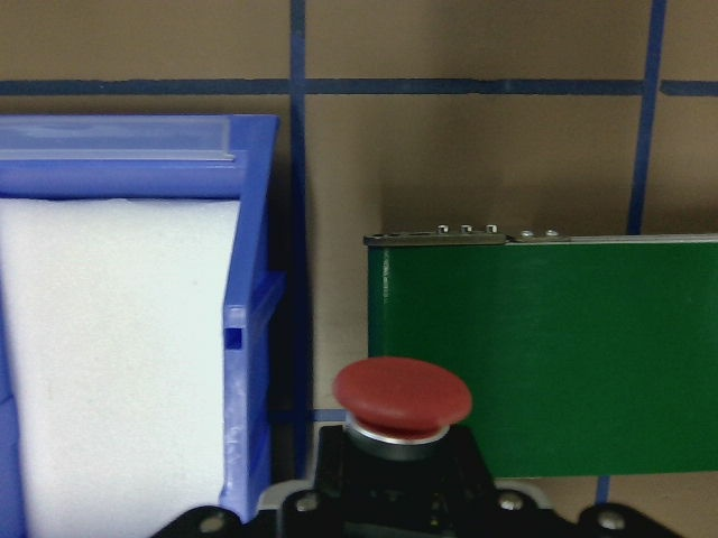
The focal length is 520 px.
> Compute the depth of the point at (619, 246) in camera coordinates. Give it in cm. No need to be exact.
30 centimeters, roughly.
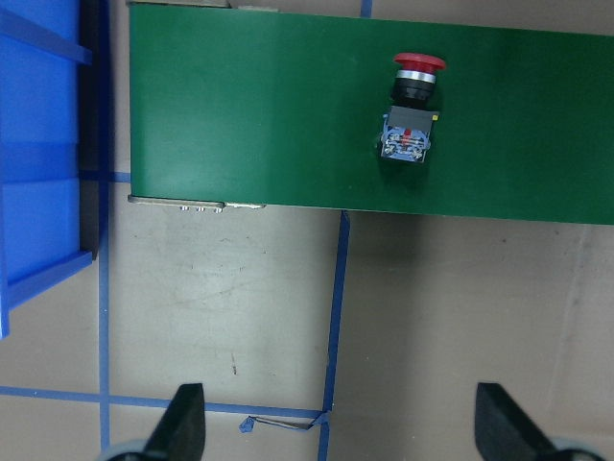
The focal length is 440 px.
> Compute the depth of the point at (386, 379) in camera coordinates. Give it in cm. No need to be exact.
47 centimeters, roughly.
